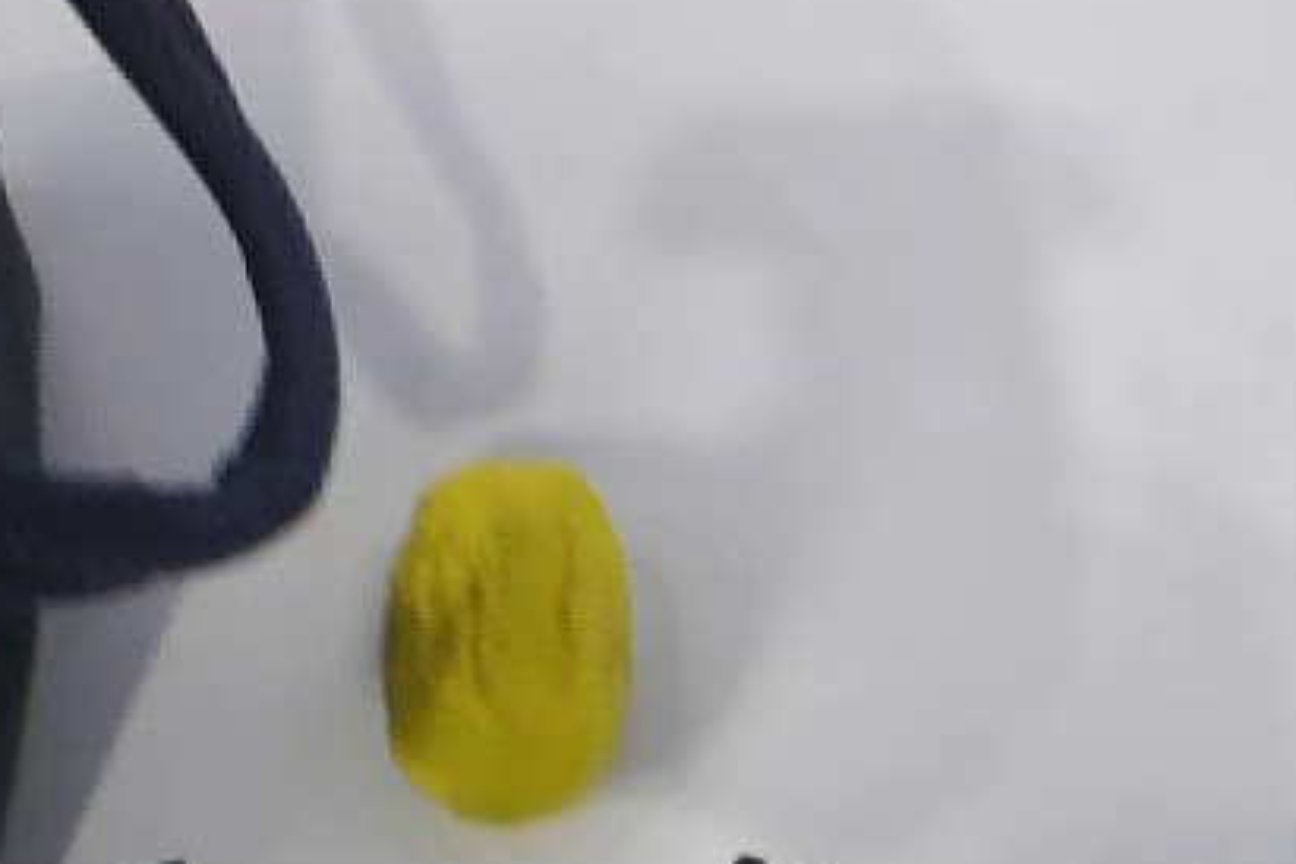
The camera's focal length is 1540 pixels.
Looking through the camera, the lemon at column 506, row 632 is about 25.8 cm away.
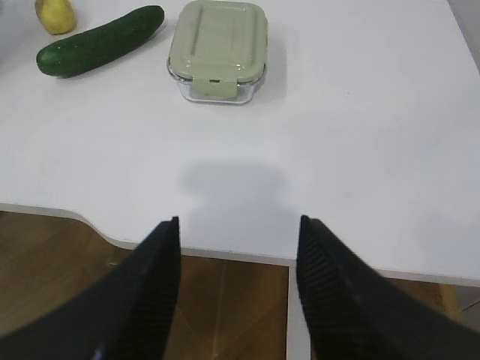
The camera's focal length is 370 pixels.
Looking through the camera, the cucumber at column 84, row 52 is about 42.6 cm away.
